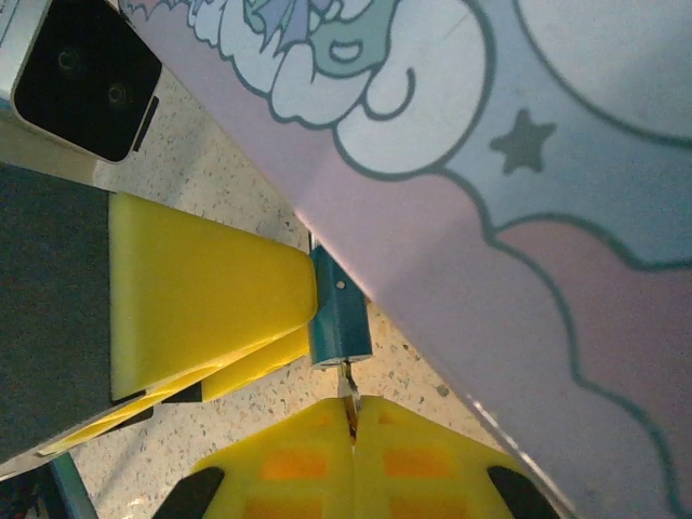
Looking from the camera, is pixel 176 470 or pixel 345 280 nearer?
pixel 345 280

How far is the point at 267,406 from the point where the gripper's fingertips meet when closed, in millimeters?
88

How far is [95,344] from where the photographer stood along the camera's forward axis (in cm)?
6.2

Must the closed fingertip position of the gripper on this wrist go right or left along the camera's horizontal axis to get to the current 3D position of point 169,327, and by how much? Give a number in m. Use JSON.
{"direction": "left", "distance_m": 0.030}

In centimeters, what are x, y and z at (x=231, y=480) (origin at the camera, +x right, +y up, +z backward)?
(-1.7, -3.1, -6.1)

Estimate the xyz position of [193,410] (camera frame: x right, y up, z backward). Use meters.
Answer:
(-0.076, -0.072, -0.208)

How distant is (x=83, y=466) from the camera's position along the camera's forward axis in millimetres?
292

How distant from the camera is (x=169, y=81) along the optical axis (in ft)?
0.881

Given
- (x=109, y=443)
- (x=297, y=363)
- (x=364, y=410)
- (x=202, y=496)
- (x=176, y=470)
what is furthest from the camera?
(x=109, y=443)

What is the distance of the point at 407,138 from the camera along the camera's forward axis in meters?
0.045

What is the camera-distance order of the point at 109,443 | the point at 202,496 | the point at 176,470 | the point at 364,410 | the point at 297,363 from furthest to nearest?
the point at 109,443
the point at 176,470
the point at 297,363
the point at 364,410
the point at 202,496

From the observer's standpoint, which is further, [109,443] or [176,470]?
[109,443]

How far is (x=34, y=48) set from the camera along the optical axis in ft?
0.367

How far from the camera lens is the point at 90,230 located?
0.064 metres

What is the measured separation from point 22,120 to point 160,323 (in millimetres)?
90

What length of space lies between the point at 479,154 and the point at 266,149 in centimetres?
3.3

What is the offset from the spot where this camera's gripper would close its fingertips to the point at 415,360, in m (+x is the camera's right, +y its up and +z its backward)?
(0.019, 0.005, -0.035)

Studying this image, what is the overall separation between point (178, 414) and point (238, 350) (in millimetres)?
168

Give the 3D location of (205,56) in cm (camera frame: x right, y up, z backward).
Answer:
(-2.6, 3.8, -7.7)

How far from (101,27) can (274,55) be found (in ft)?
0.317

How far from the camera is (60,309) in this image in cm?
5.9

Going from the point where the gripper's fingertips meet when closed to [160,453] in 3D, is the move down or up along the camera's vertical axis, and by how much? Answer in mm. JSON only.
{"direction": "down", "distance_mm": 67}

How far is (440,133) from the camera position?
43 millimetres

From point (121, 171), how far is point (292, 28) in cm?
29.2

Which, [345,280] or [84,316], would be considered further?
[345,280]

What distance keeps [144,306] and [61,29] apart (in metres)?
0.100

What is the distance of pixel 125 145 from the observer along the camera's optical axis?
0.474 ft
